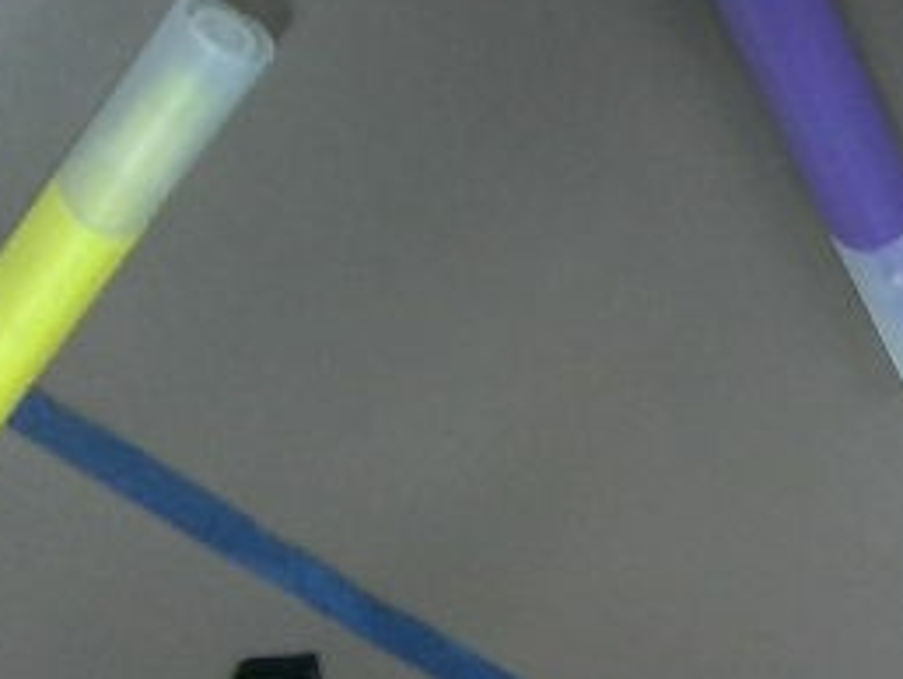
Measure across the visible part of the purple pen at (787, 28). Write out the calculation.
True size ≈ 1.5 cm
Edges: (744, 51), (835, 5)
Apparent size = √((835 - 744)² + (51 - 5)²) = 102 px
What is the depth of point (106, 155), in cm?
23.3
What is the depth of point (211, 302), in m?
0.260
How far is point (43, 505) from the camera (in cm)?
27.6
